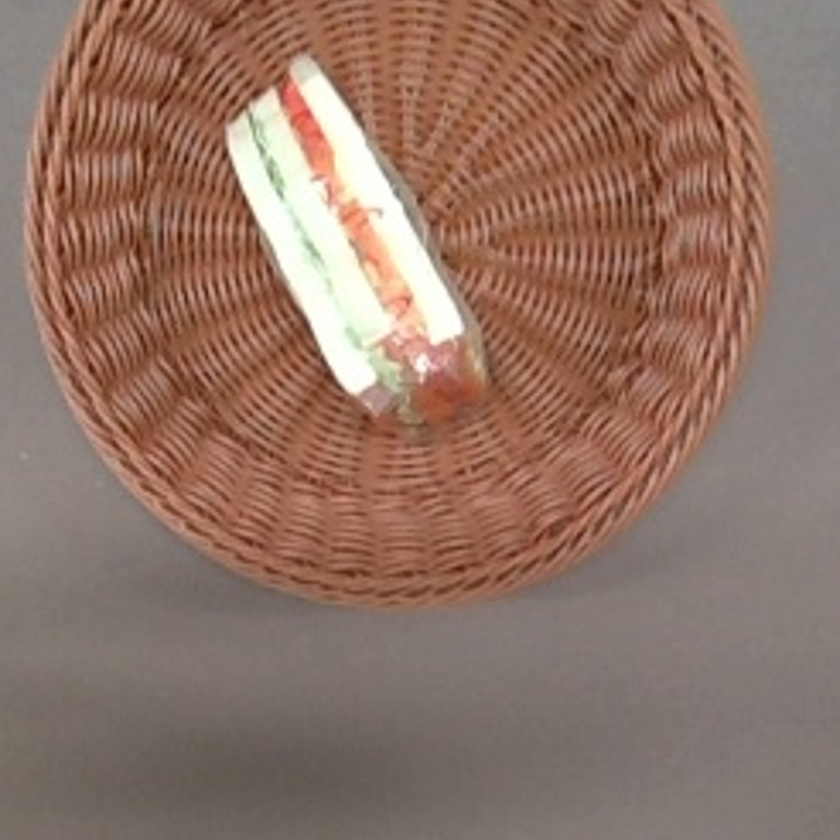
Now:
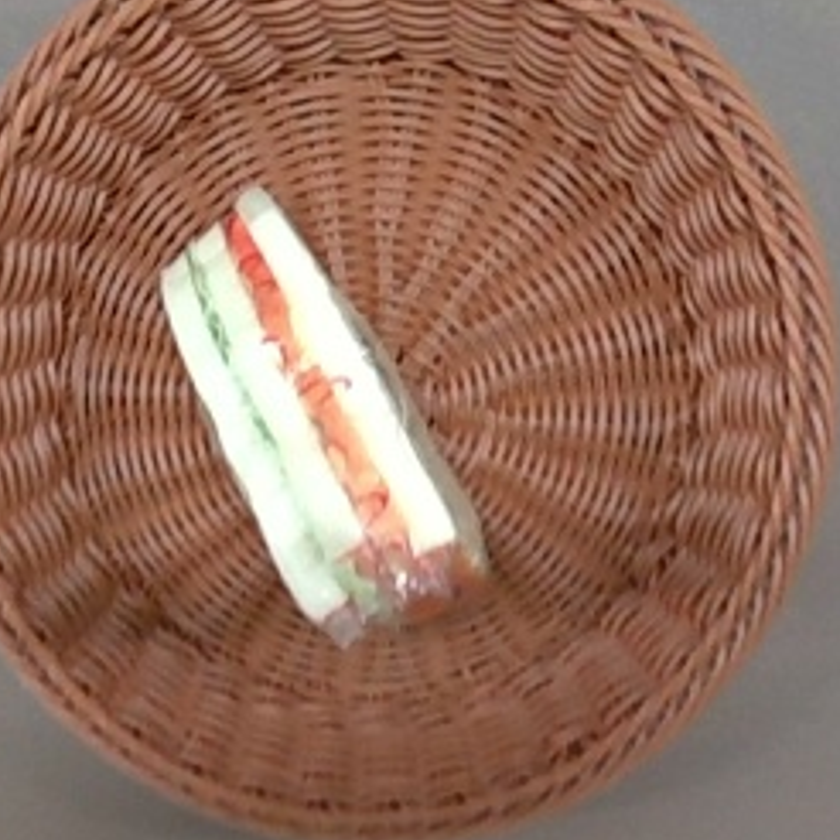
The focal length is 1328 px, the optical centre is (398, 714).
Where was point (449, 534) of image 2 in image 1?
[459, 329]
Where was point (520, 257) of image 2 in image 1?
[519, 120]
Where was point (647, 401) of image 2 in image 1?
[620, 244]
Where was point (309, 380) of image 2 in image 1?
[348, 210]
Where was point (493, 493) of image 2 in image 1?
[493, 319]
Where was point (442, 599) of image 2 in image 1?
[453, 386]
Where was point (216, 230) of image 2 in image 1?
[272, 92]
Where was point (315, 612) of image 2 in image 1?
[354, 389]
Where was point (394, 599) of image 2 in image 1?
[415, 378]
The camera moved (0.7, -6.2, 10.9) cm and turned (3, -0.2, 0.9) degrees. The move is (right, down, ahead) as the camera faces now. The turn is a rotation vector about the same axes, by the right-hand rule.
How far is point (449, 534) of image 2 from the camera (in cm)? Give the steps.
In image 1: (459, 329)
Lens distortion: small
Corrected for the turn = (459, 329) rotated by (-3, 0.2, -0.9) degrees = (457, 402)
Shift in y = 402 − 534 = -132 px
Pixels from centre = 402 − 714 = -312 px
Depth = (focal length × move down − pixels from centre × move ahead) / shift = (1328 × (-6.2) − (-312) × 10.9) / (-132) = (-8233.6 − (-3400.8)) / (-132) = -4832.8 / (-132) = 36.6 cm
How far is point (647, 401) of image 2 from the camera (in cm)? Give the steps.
In image 1: (620, 244)
Lens distortion: small
Corrected for the turn = (620, 244) rotated by (-3, 0.2, -0.9) degrees = (614, 317)
Shift in y = 317 − 401 = -84 px
Pixels from centre = 317 − 714 = -397 px
Depth = (focal length × move down − pixels from centre × move ahead) / shift = (1328 × (-6.2) − (-397) × 10.9) / (-84) = (-8233.6 − (-4327.3)) / (-84) = -3906.3 / (-84) = 46.5 cm
